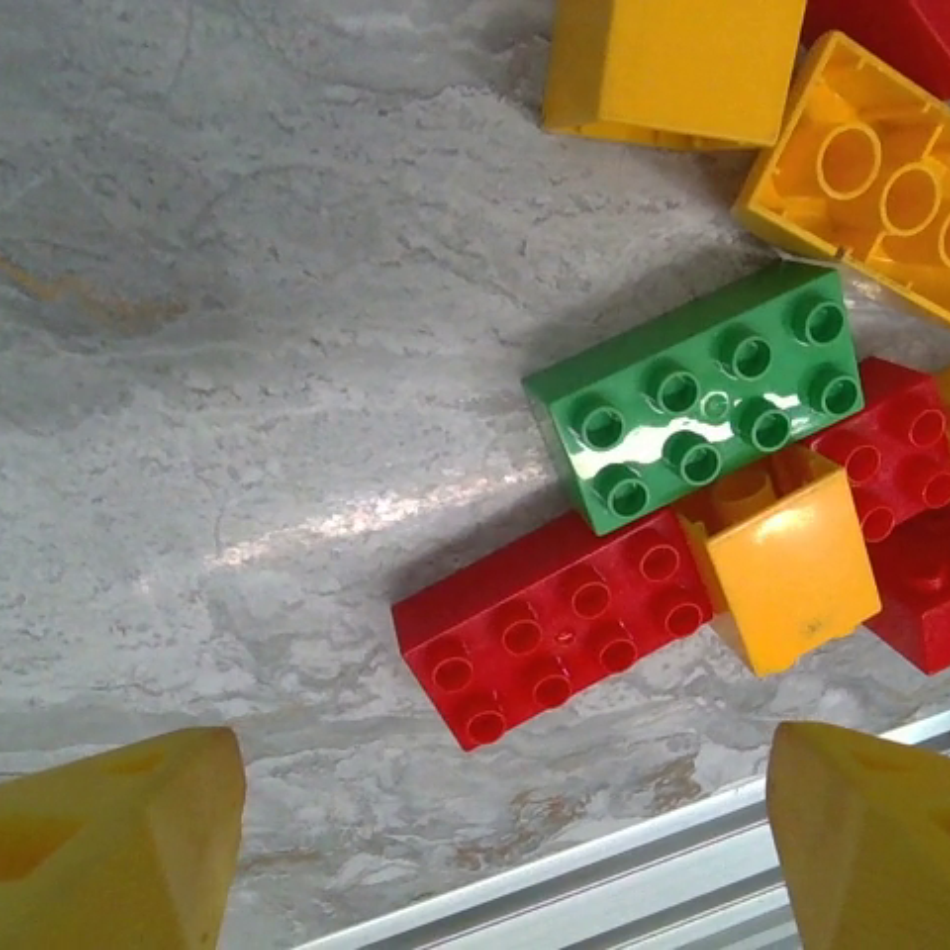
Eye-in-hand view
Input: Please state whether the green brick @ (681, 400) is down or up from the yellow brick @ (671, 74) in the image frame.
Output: Down.
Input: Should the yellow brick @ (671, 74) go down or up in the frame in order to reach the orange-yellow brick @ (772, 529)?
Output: Down.
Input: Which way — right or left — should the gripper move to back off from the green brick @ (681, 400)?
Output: Left.
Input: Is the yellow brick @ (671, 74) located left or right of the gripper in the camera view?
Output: Right.
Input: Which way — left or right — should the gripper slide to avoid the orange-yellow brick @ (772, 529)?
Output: Left.
